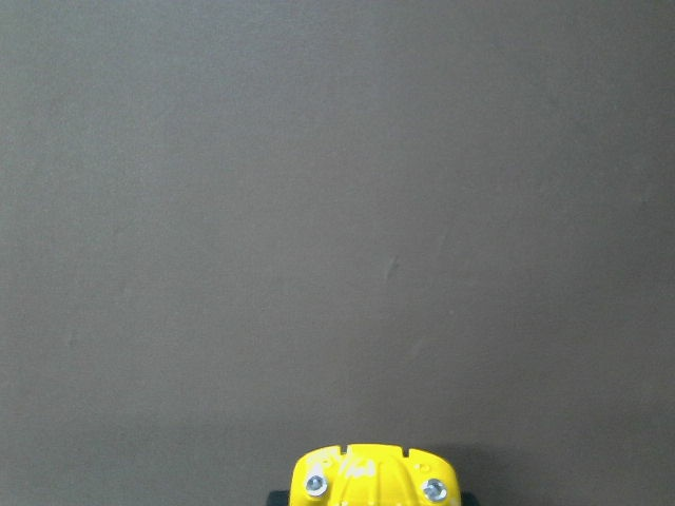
[request] Find out if the point at (55, 269) is farther than 260 mm from the camera
[reply] no
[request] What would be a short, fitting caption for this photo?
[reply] Yellow part against plain grey
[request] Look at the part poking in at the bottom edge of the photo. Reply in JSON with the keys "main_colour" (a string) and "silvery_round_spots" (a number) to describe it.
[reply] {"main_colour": "yellow", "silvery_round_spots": 2}
[request] distance camera the point at pixel (371, 475)
(in mm)
[reply] Approximately 130 mm.
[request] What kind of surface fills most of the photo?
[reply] It is a plain, smooth-looking dark grey surface with a few faint marks.
[request] I want to know how far the point at (30, 252) is from the camera. (in mm)
[reply] Its depth is about 193 mm.
[request] Tell me the distance between the camera and the point at (342, 364). (in mm)
[reply] Somewhere near 182 mm.
